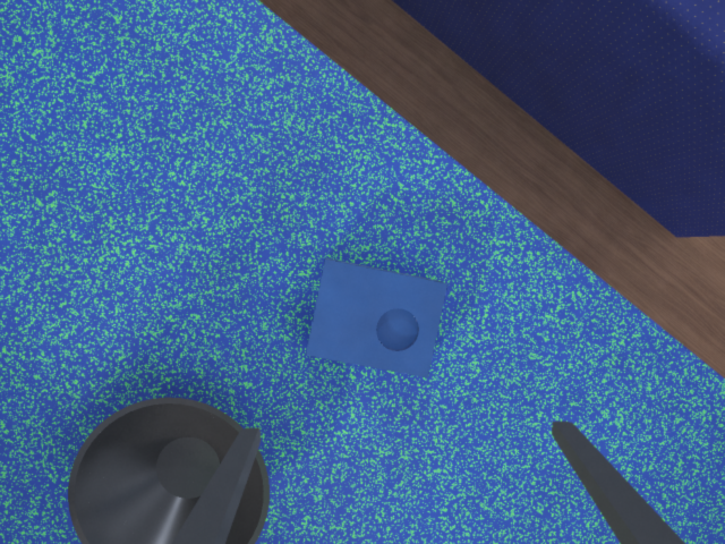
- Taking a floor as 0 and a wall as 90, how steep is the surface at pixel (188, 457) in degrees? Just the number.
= 0
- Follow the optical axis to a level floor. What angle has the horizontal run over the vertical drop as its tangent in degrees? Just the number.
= 4
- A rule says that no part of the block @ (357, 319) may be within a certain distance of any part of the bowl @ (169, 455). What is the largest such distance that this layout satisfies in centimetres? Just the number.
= 7
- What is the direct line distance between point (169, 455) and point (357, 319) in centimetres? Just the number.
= 21
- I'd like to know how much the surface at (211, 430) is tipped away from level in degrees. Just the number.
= 44
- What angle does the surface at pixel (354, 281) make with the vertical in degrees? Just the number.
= 90
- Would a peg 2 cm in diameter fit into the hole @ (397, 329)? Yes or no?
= Yes.
